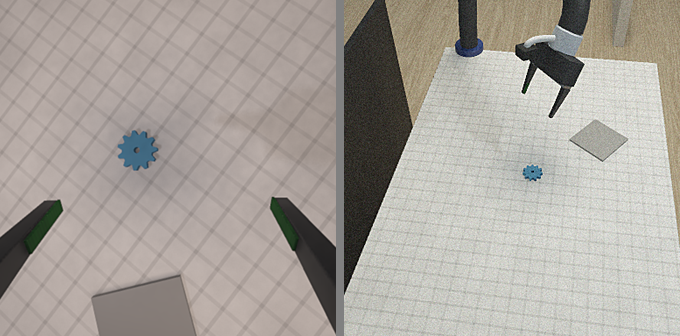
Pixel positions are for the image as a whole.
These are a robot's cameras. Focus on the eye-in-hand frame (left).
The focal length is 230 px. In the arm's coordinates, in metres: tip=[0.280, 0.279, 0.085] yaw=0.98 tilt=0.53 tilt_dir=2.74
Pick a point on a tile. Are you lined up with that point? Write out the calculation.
Tile: at (148, 327)
Spot straight below the gripper: (191, 186)
Gap right in the picture ≈ -0.049 m
Gap up in the picture ≈ -0.156 m
Picture right, in the arm's axes = (cos(yaw), sin(yaw)) = (cos(0.98), sin(0.98)) = (0.557, 0.830)
Picture up, in the arm's axes = (-sin(yaw), cos(yaw)) = (-0.830, 0.557)
Move = gap right × picture right + gap up × picture up = -0.049 × (0.557, 0.830) + (-0.156) × (-0.830, 0.557) = (0.102, -0.128) m
Goal = tip + move = (0.280, 0.279) + (0.102, -0.128) = (0.382, 0.151) m
Distance to move = √(0.102² + (-0.128)²) = 0.164 m
Lined up (within 0.02 m)? 0.164 ≥ 0.02, so no
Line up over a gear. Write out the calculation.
Gear: at (131, 148)
Spot straight below the gripper: (191, 186)
Gap right in the picture ≈ -0.069 m
Gap up in the picture ≈ 0.045 m
Picture right, in the arm's axes = (cos(yaw), sin(yaw)) = (cos(0.98), sin(0.98)) = (0.557, 0.830)
Picture up, in the arm's axes = (-sin(yaw), cos(yaw)) = (-0.830, 0.557)
Move = gap right × picture right + gap up × picture up = -0.069 × (0.557, 0.830) + 0.045 × (-0.830, 0.557) = (-0.076, -0.032) m
Goal = tip + move = (0.280, 0.279) + (-0.076, -0.032) = (0.204, 0.247) m
Distance to move = √((-0.076)² + (-0.032)²) = 0.082 m
Lined up to begin with (within 0.02 m)? 0.082 ≥ 0.02, so no
